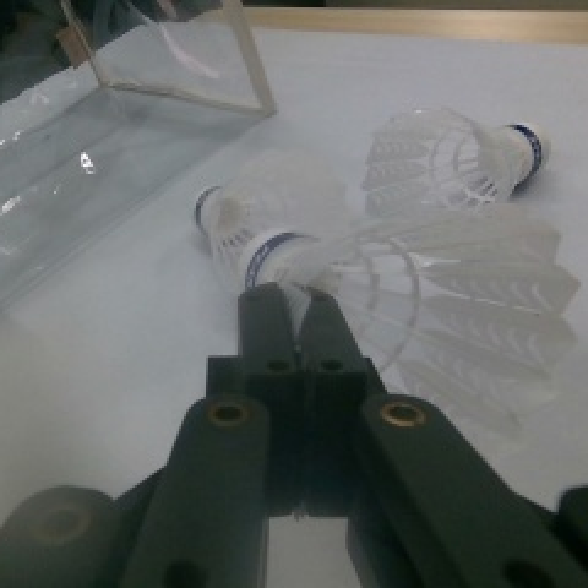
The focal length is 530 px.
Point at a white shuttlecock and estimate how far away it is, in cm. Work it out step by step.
Position in the image: (425, 150)
Opposite edges: (369, 165), (547, 150)
Size in pixels = √((547 - 369)² + (165 - 150)²) = 179 px
True size ≈ 7.5 cm
Distance from the camera = focal length × true size / size in pixels = 530 × 7.5 / 179 = 22.2 cm
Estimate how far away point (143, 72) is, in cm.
40.6
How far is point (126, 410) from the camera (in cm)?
20.4
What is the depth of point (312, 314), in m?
0.10
